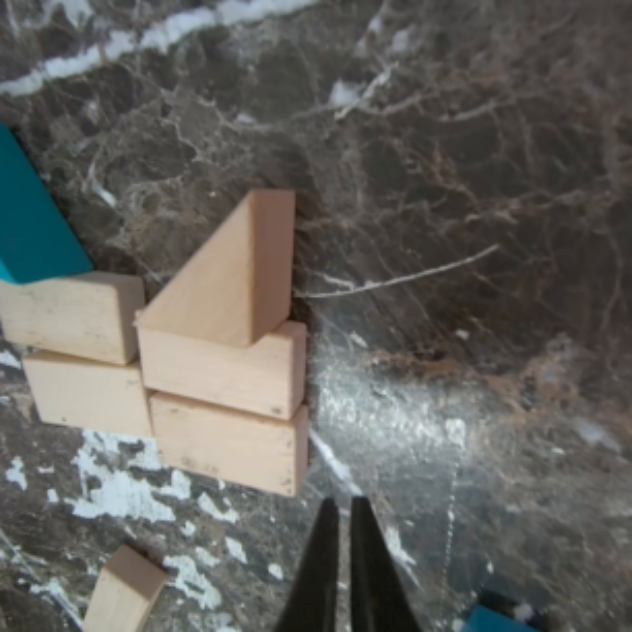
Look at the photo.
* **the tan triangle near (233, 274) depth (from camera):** 96 millimetres.
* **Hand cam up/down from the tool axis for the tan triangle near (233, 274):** Up.
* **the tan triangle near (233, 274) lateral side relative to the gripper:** Left.
